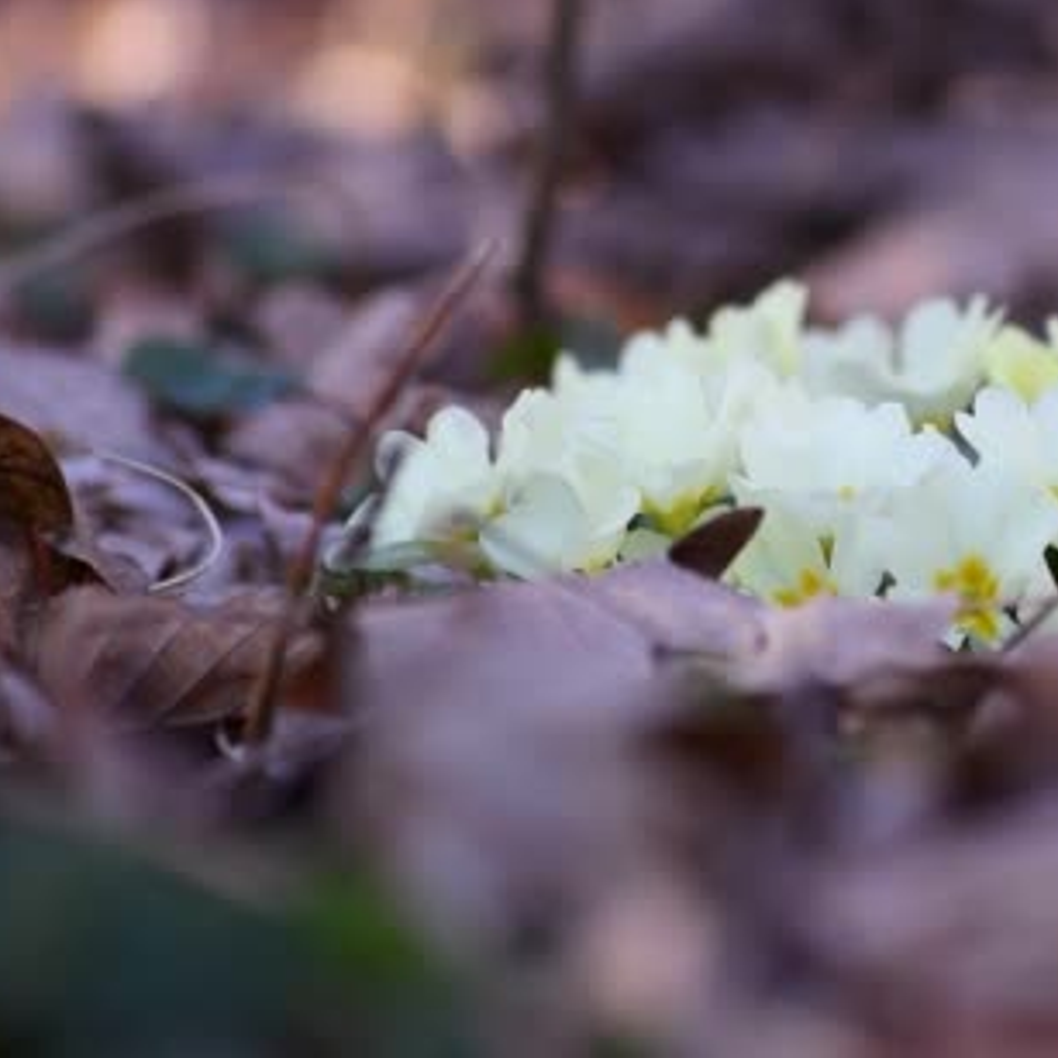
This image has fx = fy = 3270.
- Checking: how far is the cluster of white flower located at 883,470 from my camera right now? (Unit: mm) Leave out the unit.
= 373
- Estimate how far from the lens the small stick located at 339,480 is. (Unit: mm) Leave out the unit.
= 333
